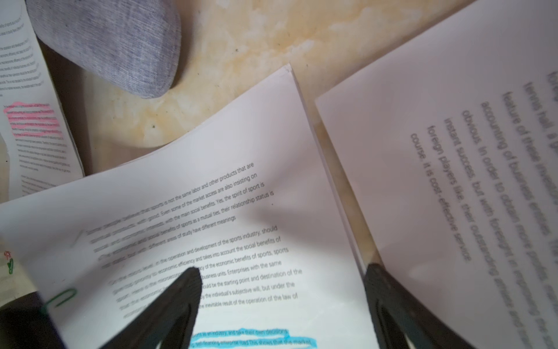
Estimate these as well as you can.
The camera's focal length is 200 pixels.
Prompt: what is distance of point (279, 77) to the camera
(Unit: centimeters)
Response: 11.2

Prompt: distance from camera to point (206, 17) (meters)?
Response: 0.129

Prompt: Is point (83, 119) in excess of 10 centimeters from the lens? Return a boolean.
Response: true

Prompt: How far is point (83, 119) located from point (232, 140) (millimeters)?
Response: 186

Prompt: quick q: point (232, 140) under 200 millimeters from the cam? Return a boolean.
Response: true

